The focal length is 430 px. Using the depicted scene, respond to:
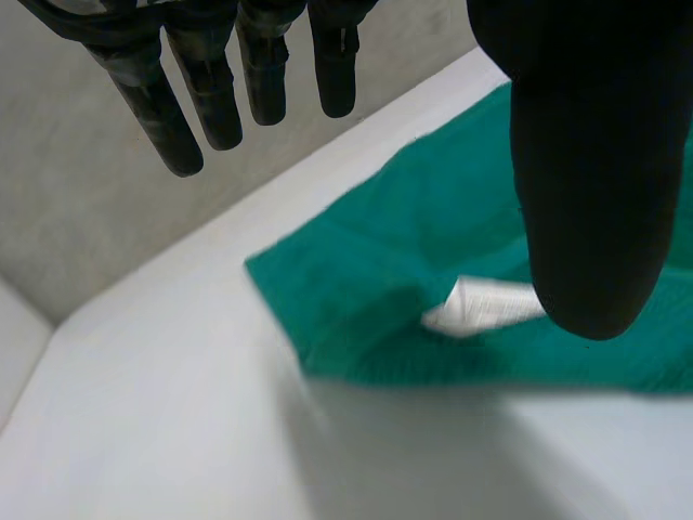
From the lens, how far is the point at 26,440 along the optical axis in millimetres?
386

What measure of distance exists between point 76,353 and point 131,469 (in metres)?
0.299

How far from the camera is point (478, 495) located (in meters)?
0.154

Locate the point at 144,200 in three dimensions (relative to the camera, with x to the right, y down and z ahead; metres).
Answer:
(-0.308, -0.095, 0.642)

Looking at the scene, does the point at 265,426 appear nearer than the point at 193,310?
Yes

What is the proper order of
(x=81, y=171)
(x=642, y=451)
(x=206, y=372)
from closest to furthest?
(x=642, y=451)
(x=206, y=372)
(x=81, y=171)

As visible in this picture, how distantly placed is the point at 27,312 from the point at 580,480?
710 mm

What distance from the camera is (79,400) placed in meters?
0.395

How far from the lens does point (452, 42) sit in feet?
2.402

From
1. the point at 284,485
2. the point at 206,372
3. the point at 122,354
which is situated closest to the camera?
the point at 284,485

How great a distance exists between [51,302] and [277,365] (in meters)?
0.545

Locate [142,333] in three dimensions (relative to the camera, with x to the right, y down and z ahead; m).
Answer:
(-0.217, 0.074, 0.448)

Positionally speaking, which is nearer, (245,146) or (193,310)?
(193,310)

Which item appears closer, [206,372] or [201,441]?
[201,441]

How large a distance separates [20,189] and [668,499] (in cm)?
73.3

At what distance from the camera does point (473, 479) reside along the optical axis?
160 mm

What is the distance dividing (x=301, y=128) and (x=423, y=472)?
2.005 feet

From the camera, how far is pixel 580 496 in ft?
0.464

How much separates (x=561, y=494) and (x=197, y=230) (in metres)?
0.632

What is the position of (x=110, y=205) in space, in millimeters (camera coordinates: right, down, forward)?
(-352, -87, 628)

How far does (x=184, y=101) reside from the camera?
2.012ft

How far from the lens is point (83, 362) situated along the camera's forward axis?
0.467 m

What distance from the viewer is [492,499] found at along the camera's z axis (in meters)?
0.151
